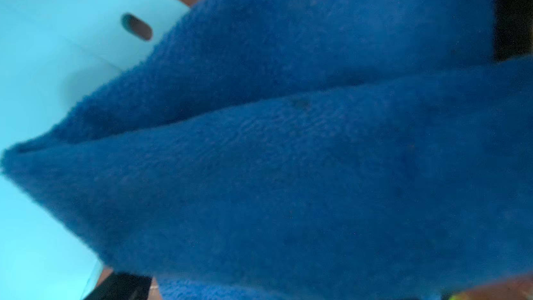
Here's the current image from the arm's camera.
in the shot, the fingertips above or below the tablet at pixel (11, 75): below
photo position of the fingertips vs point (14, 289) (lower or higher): higher
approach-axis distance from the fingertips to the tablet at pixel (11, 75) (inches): 0.2
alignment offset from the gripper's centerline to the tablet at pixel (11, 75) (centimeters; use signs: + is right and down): (-7.6, -7.2)
